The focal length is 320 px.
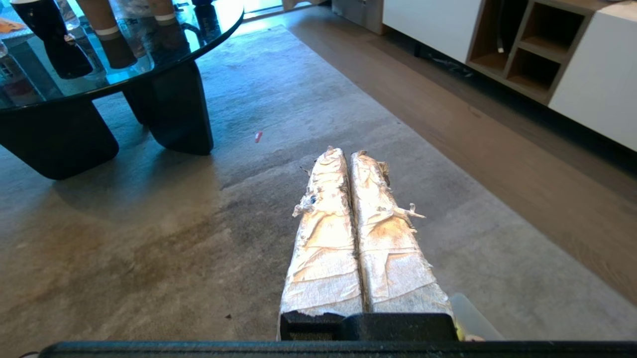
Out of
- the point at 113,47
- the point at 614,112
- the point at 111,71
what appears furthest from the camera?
the point at 614,112

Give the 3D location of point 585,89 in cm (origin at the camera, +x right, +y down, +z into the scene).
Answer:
(80.9, -27.5, 95.1)

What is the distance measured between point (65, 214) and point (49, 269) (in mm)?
202

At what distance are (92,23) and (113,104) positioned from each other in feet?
2.246

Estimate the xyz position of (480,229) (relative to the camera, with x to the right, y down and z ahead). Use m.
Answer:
(0.443, 0.133, 0.866)

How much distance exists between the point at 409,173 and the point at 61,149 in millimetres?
1133

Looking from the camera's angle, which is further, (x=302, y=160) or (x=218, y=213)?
(x=302, y=160)

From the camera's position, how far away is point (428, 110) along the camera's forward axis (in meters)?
1.292

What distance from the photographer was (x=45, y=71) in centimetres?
73.0

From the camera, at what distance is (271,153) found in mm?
1140

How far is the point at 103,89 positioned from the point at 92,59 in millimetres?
193

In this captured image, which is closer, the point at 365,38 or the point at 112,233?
the point at 112,233

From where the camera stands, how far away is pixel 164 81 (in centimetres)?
94.5

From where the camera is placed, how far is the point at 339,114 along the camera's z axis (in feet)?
4.248

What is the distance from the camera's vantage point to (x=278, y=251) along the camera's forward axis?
0.850 meters

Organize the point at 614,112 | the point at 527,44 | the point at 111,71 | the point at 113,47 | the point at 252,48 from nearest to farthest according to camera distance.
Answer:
the point at 111,71 < the point at 113,47 < the point at 614,112 < the point at 527,44 < the point at 252,48

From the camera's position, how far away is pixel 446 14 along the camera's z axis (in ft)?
4.319

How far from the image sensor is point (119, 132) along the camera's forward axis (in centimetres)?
129.0

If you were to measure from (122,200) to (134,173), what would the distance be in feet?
0.418

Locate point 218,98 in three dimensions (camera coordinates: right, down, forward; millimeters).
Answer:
(-451, -372, 1436)

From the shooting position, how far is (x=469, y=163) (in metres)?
1.059

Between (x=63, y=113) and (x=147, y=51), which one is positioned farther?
(x=63, y=113)

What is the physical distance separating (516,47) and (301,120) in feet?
2.650
